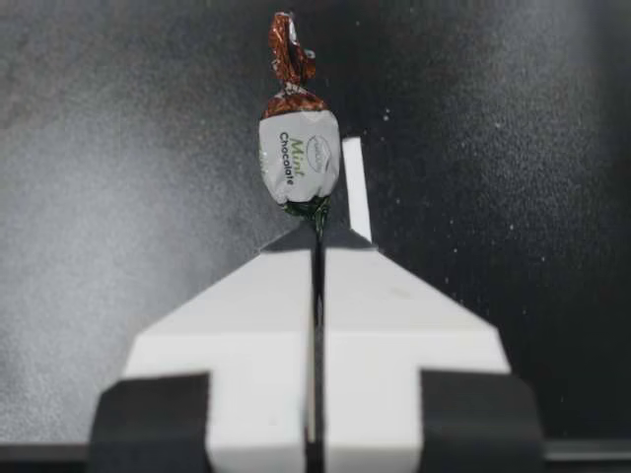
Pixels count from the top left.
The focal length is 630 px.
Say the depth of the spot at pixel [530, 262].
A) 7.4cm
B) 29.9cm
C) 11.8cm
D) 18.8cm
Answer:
B)
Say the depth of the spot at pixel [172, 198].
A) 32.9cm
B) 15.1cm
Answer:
A)
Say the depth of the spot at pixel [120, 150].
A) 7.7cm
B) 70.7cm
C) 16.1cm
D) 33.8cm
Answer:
D)
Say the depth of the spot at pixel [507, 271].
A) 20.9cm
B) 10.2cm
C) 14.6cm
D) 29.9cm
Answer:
D)
